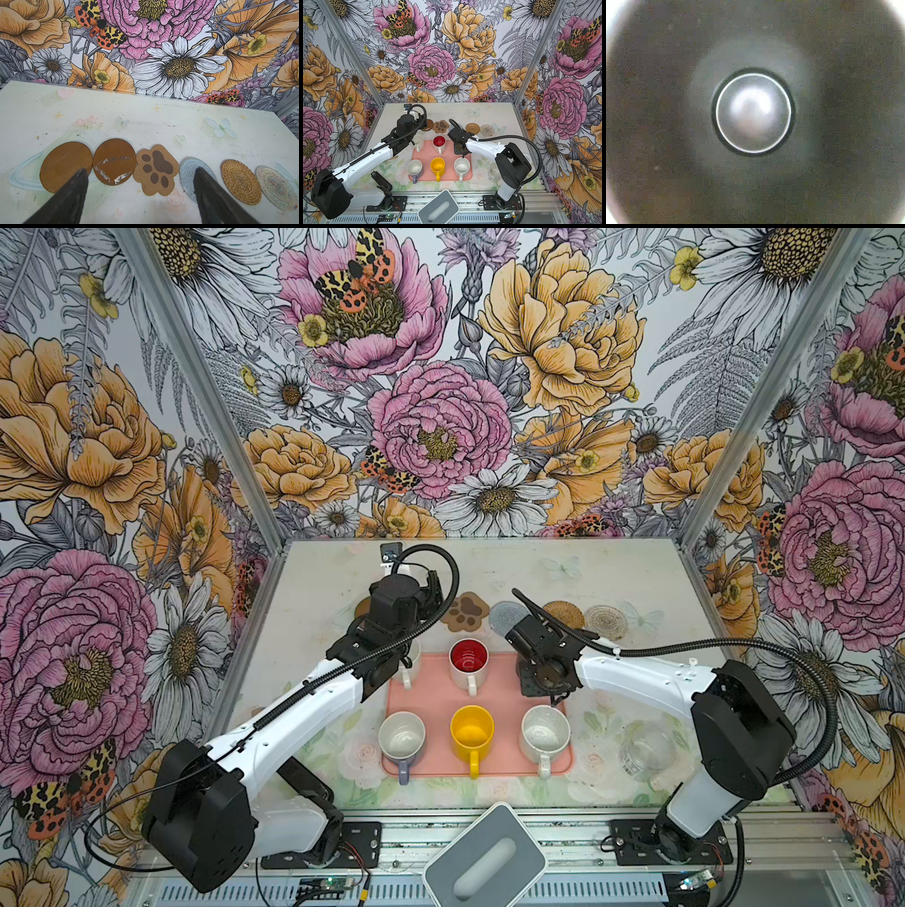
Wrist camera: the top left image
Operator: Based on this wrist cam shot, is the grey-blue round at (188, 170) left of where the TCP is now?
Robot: No
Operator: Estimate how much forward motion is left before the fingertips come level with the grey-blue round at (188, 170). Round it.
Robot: 0.18 m
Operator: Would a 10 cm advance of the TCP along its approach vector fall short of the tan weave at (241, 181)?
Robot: Yes
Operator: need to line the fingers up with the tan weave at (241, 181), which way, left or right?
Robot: Right
